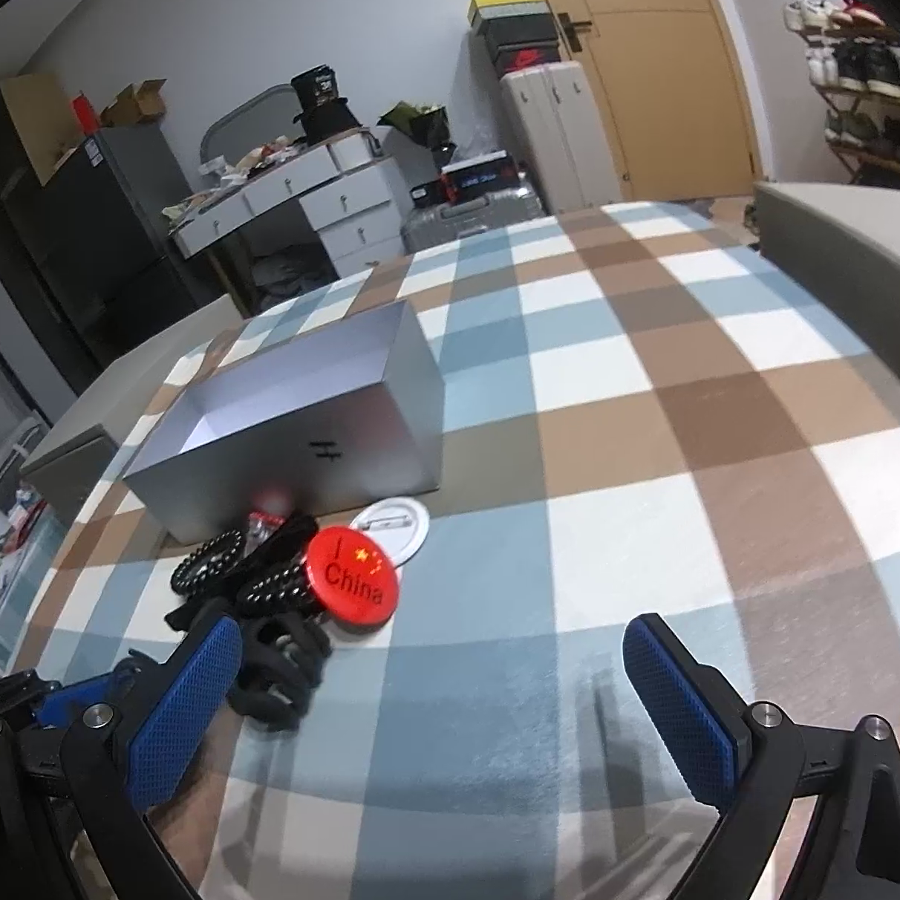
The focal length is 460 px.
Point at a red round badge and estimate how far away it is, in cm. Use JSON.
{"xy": [350, 571], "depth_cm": 17.0}
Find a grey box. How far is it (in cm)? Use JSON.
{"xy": [330, 420], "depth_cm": 19.1}
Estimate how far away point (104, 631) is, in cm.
23.4
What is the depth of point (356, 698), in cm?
15.3
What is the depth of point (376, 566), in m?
0.18
